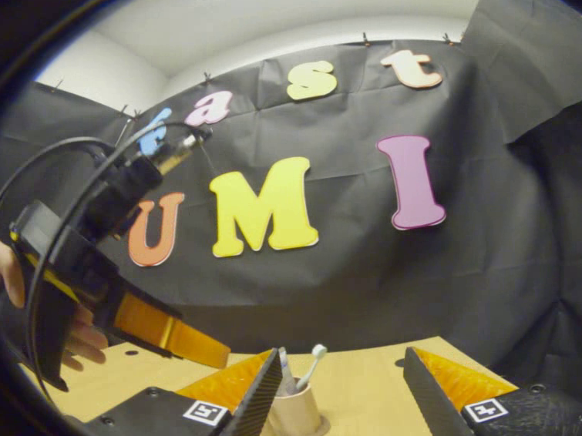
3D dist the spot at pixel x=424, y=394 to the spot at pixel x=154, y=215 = 108 cm
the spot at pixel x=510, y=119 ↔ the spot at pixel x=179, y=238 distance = 130 cm
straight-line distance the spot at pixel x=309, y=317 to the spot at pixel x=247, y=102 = 103 cm
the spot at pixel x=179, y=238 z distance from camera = 85 cm
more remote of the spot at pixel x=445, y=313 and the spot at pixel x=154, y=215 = The spot at pixel x=154, y=215
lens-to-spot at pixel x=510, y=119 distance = 54 cm
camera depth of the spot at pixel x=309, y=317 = 64 cm
